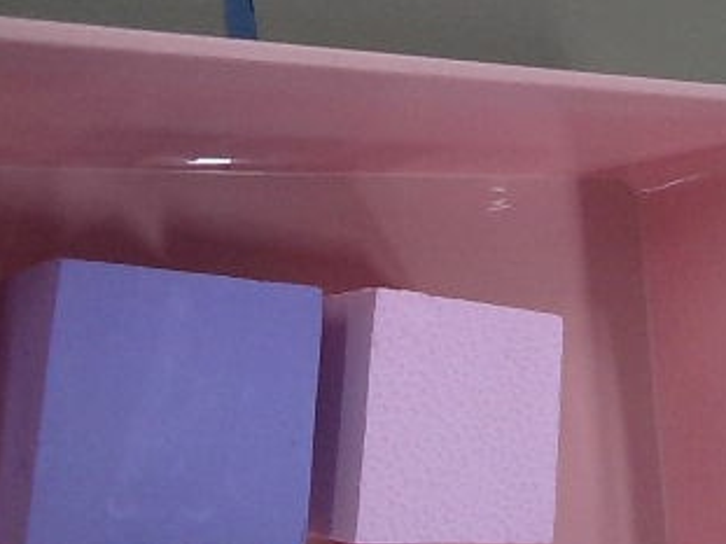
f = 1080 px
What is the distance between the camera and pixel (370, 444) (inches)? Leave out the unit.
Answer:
10.5
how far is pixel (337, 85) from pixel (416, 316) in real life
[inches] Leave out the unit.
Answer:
2.6
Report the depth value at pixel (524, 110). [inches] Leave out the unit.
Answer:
10.8
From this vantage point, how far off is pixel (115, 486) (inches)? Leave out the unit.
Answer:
9.4
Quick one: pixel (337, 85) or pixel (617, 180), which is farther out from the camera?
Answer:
pixel (617, 180)
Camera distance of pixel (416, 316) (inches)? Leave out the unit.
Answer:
10.8
